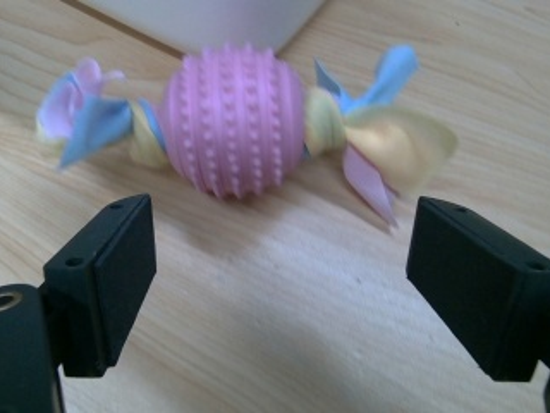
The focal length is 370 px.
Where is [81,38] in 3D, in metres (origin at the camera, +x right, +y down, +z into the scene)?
(-0.105, -0.091, 0.195)

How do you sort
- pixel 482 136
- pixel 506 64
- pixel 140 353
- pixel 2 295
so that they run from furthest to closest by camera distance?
pixel 506 64 → pixel 482 136 → pixel 140 353 → pixel 2 295

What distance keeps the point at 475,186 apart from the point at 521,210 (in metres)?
0.022

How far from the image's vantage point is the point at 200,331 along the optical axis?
13.6 cm

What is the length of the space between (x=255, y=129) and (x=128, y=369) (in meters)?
0.093

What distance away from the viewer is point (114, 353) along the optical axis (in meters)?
0.071

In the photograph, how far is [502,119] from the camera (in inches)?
7.91

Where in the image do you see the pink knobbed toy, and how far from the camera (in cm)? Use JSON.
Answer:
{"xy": [232, 121], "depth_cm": 11.9}

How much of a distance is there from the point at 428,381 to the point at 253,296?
7.0 cm

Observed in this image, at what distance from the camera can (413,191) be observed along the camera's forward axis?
0.159 meters

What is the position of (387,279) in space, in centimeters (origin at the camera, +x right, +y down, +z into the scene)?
(4.5, 2.9, 15.4)

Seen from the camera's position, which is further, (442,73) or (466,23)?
(466,23)

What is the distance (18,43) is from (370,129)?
18.7cm

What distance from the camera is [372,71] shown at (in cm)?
20.7

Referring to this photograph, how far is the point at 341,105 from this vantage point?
14.5 cm

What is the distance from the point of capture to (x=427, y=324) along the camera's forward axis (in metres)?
0.147

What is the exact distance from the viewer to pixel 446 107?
0.658 feet

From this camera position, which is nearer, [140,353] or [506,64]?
[140,353]
